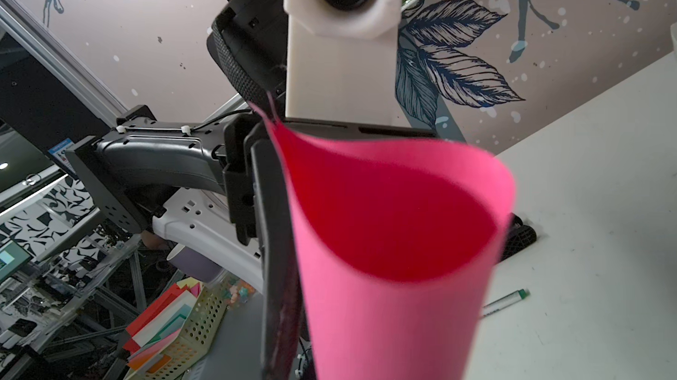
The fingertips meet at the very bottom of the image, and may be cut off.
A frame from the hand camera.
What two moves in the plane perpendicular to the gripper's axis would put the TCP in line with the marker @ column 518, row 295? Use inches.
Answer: Move 7.3 inches right and 8.0 inches down.
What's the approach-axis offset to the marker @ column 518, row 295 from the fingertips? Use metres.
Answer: Around 0.238 metres to go.
